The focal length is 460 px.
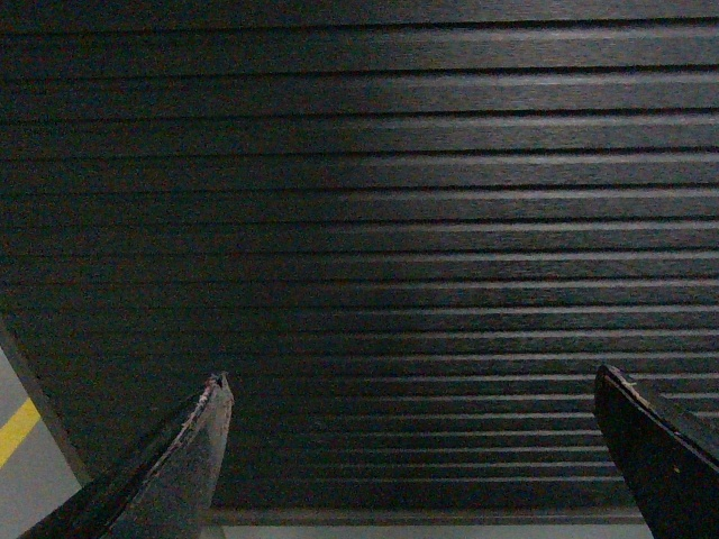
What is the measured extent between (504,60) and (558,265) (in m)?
0.144

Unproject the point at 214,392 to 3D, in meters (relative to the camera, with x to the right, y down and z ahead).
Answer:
(-0.031, 0.023, 0.089)

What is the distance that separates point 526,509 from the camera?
45.2 centimetres

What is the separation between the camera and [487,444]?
41.1 cm

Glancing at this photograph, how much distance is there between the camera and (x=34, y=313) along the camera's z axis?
34.2 centimetres

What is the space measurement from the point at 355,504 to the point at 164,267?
0.304 m

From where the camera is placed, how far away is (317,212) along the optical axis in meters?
0.296

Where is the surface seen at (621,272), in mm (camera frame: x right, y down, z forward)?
(180, -4, 321)

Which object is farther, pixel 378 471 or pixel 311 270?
pixel 378 471

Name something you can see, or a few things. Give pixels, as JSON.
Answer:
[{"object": "yellow-lined floor", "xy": [17, 431]}]

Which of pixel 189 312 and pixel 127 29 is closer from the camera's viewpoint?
pixel 127 29

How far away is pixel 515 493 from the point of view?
442mm

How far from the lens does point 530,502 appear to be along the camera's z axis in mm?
447

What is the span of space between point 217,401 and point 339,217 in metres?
0.219

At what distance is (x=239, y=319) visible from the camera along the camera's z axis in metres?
0.342

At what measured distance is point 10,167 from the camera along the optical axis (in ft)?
0.937

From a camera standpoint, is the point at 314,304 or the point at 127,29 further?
the point at 314,304

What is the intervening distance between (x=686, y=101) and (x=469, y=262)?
0.514ft
